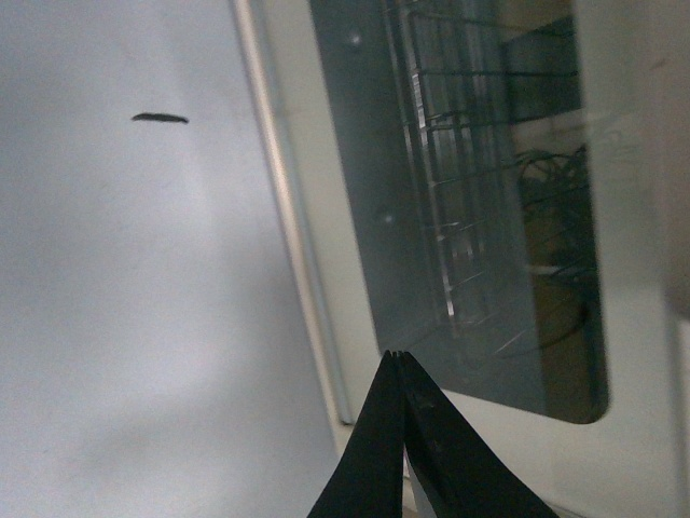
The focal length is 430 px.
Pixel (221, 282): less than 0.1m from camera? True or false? false
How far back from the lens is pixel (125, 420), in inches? 7.3in from the camera.
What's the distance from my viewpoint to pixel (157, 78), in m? Roughly 0.192m from the viewpoint.
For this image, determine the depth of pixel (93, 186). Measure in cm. I'd estimate 17.7cm.
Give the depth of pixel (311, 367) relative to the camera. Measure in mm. Close to 249mm.
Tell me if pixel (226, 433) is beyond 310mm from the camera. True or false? false
